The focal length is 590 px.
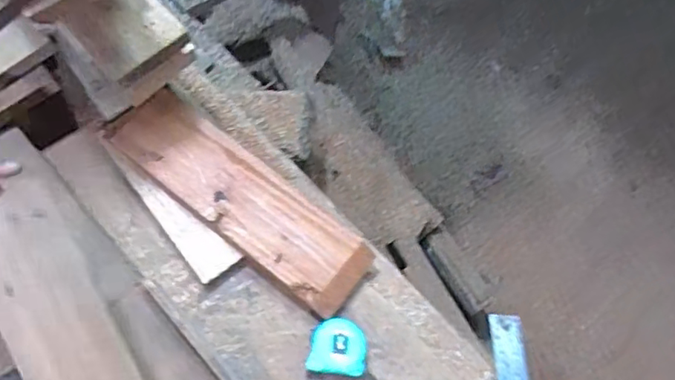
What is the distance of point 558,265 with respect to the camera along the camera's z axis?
1.756 metres

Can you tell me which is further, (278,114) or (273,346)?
(278,114)

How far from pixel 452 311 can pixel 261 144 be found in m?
0.602

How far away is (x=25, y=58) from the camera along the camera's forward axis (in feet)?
2.438

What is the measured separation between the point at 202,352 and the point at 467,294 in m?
0.907

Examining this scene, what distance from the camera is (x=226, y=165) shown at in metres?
0.774

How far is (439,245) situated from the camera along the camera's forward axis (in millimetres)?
1456

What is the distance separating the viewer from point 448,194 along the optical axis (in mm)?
1799

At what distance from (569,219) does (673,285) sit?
0.330m

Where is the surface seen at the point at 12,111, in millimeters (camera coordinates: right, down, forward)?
(-433, -104, 750)

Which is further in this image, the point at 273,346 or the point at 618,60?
the point at 618,60

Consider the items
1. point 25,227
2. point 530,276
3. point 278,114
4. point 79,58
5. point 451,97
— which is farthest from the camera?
point 451,97

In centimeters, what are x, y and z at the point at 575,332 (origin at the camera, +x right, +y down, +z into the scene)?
(65.5, 39.3, 169.0)

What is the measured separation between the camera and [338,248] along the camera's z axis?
74.8cm

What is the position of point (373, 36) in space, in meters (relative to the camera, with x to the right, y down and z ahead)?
(0.117, -0.509, 1.953)

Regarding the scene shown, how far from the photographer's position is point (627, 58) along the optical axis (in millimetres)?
2029

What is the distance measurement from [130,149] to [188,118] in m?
0.093

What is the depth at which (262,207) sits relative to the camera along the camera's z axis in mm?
760

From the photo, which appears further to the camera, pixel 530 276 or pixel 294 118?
pixel 530 276

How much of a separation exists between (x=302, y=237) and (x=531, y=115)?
4.402ft

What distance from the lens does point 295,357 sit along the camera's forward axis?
29.21 inches

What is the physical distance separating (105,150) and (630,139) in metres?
1.685

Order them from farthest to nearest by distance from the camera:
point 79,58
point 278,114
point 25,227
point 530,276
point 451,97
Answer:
1. point 451,97
2. point 530,276
3. point 278,114
4. point 79,58
5. point 25,227
